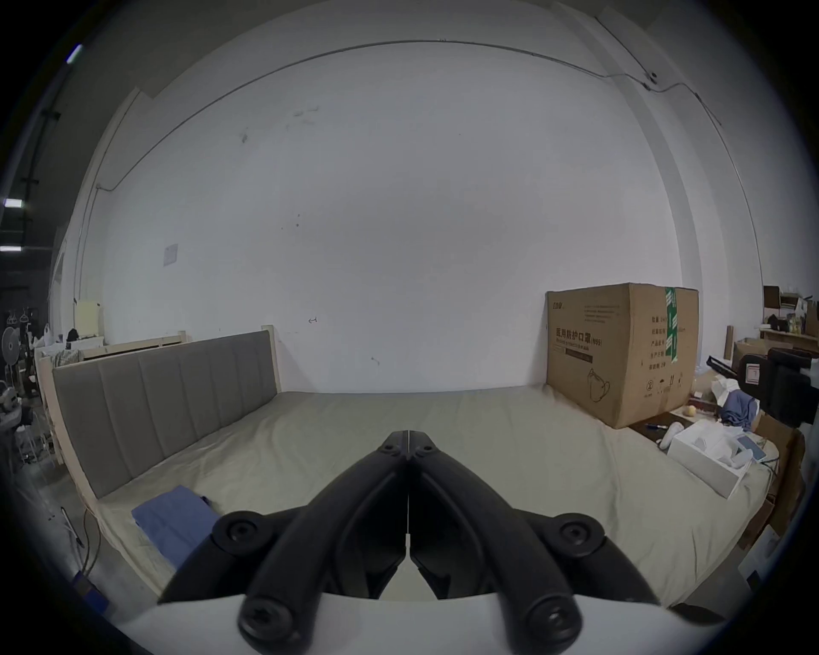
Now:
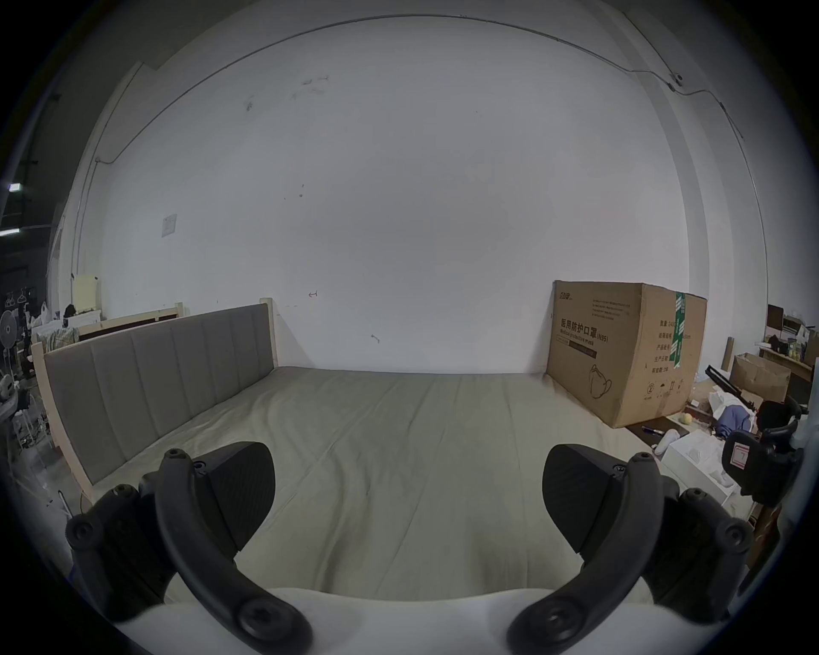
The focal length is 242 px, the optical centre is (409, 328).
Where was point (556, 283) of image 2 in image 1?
[548, 294]
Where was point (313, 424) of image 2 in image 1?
[316, 445]
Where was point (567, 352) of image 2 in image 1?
[564, 360]
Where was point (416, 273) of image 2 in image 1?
[411, 295]
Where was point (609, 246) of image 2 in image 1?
[598, 253]
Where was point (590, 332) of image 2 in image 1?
[584, 338]
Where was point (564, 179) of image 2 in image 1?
[549, 192]
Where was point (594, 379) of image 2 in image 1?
[593, 384]
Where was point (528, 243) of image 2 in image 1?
[518, 258]
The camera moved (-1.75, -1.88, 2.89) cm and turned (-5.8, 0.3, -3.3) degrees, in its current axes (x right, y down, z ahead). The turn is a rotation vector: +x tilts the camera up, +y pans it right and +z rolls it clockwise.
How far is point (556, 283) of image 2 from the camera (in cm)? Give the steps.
In image 1: (548, 294)
Lens distortion: too large to triangulate
Depth by eye: about 109.9 cm
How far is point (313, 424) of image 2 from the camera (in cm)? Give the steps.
In image 1: (316, 445)
Lens distortion: too large to triangulate
Depth by eye: about 69.4 cm
